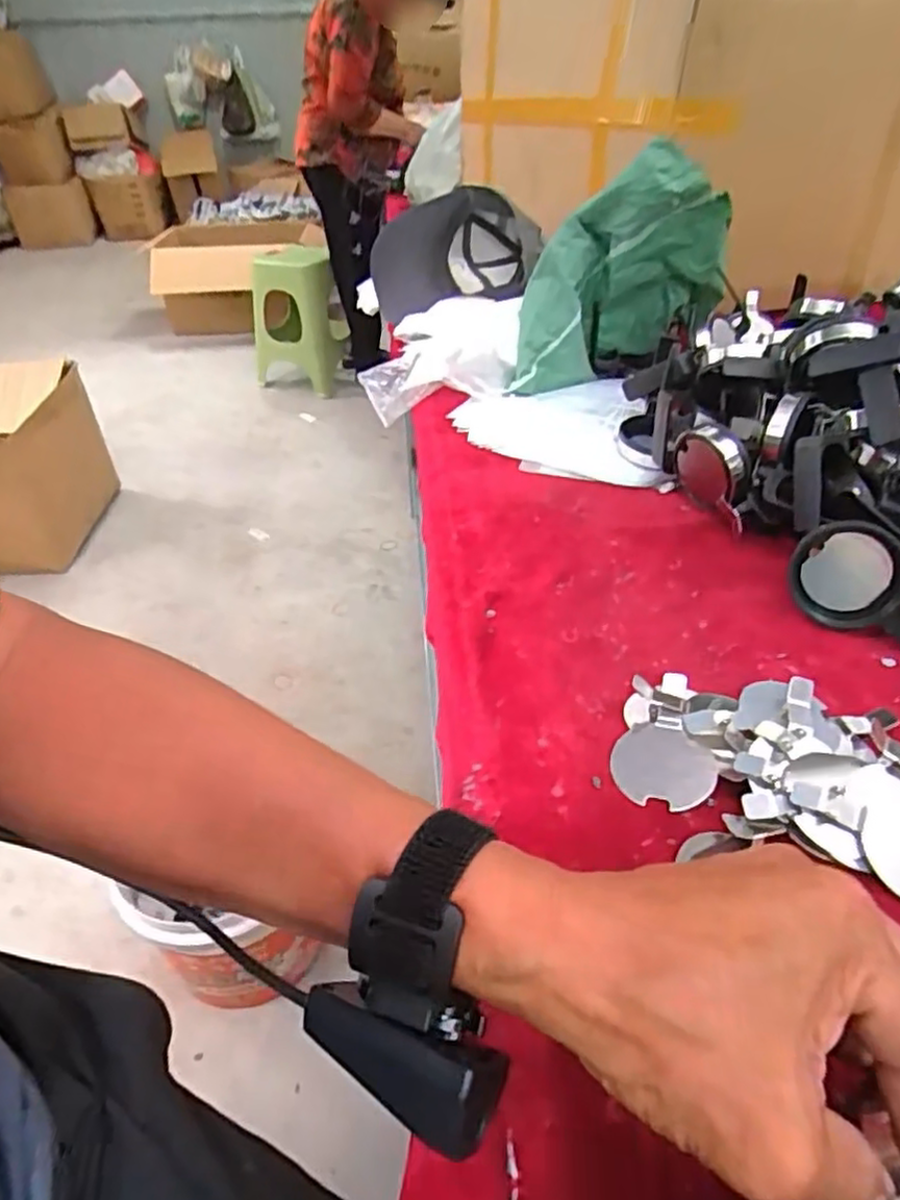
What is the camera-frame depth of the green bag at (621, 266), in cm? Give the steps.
Opposite edges: (508, 392), (724, 192)
True span across the view ≈ 31.4 cm
Span in the image = √((724 - 508)² + (392 - 192)²) = 294 px
Focal length ≈ 710 px
Distance = focal length × true span / span in the image = 710 × 31.4 / 294 = 75.8 cm
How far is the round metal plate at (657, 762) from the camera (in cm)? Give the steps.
Opposite edges: (609, 768), (719, 768)
True span across the view ≈ 6.0 cm
Span in the image = 719 - 609 = 110 px
Distance = focal length × true span / span in the image = 710 × 6.0 / 110 = 38.7 cm
